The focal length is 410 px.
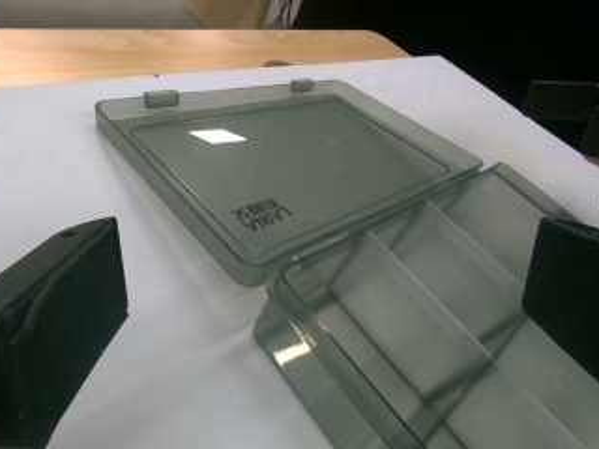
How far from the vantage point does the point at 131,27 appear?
1731mm

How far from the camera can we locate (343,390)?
12.1cm

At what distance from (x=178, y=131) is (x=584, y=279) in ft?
0.66

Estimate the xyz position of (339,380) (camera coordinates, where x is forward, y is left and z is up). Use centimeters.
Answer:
(12.2, -1.2, -4.7)

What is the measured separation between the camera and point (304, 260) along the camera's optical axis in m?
0.14

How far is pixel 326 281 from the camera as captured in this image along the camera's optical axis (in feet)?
0.61

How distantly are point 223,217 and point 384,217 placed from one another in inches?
3.01

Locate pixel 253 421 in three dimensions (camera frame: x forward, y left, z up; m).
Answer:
(0.138, 0.016, -0.068)

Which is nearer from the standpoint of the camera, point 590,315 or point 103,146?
point 590,315

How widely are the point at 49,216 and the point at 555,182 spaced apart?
398mm

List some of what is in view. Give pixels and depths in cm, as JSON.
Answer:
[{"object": "box", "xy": [409, 309], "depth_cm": 15.9}, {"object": "lid", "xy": [287, 167], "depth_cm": 24.4}]

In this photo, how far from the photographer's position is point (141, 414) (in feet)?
0.42

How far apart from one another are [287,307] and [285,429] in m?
0.05

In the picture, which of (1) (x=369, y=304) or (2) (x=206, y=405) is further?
(1) (x=369, y=304)

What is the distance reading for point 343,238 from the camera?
15.4 cm

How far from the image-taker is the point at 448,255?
195 mm

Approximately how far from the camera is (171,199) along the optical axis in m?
0.17

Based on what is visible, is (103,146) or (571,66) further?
(571,66)
